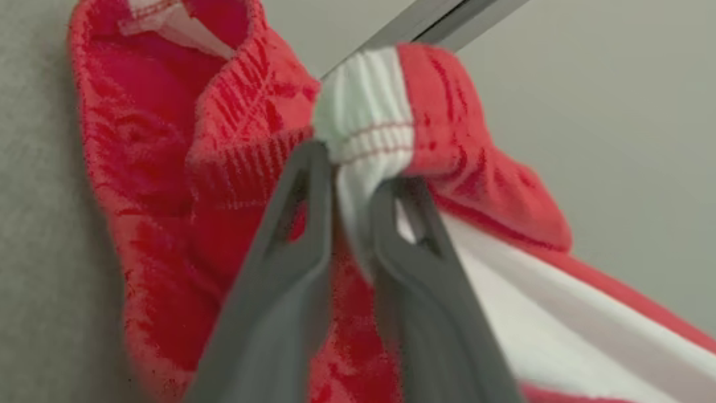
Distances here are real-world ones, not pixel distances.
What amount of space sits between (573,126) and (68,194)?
21.55 inches

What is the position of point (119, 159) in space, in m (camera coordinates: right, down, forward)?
(-0.066, -0.012, 0.180)

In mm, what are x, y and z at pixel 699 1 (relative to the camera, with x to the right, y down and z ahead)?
(292, -170, 530)

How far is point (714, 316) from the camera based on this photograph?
32.64 inches

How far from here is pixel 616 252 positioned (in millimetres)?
753

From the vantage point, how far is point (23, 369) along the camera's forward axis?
13.7 centimetres

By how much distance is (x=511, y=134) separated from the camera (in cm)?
63.8

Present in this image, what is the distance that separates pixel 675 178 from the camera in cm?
67.1

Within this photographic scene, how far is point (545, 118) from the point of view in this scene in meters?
0.622

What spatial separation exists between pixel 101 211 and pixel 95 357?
40 millimetres

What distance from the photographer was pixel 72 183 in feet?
0.556

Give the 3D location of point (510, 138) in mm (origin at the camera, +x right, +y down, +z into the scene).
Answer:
(151, -63, 641)

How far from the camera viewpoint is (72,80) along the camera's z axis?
0.189 metres

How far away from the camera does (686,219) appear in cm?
71.2
